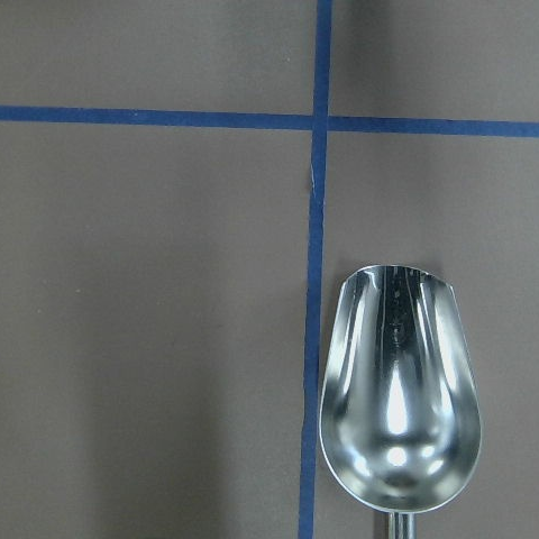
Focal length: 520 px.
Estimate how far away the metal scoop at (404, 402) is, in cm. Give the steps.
Actual size ~ 10.1 cm
Endpoints: (320, 402), (477, 402)
Apparent size = 477 - 320 = 157 px
Depth = focal length * actual size / apparent size = 520 * 10.1 / 157 = 33.5 cm
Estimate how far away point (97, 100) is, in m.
0.348
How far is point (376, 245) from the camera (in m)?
0.350
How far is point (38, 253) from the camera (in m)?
0.348
